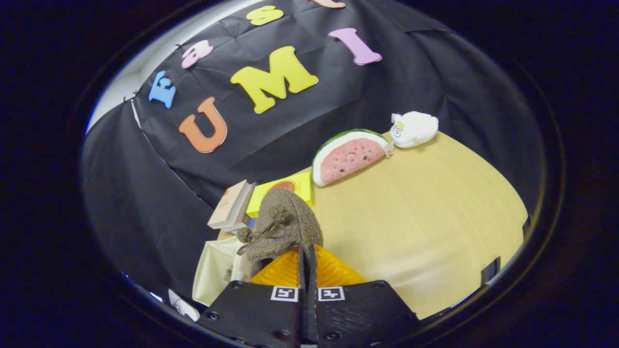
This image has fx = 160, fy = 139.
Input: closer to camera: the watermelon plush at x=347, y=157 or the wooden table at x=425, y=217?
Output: the wooden table
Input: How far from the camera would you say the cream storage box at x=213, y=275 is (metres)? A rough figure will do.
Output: approximately 0.29m
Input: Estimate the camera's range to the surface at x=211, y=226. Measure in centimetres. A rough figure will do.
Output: approximately 57cm
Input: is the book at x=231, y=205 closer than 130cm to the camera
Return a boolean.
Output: true
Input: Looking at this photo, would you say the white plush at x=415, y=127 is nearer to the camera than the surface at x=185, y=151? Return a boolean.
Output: true
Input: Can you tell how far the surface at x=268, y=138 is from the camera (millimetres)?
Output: approximately 770mm
